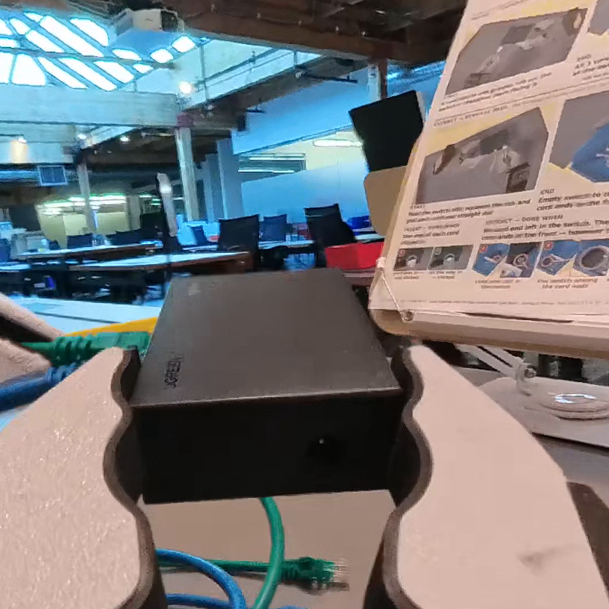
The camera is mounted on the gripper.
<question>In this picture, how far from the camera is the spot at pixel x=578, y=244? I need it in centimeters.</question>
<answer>About 49.0 cm from the camera.</answer>
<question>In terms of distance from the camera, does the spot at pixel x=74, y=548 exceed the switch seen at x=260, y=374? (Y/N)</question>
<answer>N</answer>
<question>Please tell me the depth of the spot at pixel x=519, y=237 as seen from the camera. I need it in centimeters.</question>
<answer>Estimated at 52.8 cm.</answer>
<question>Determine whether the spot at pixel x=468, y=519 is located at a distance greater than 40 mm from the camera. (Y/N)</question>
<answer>Y</answer>
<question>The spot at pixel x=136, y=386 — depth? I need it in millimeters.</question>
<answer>Approximately 116 mm.</answer>
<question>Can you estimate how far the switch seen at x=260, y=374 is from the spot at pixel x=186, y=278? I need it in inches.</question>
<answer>I'd say 2.6 in.</answer>
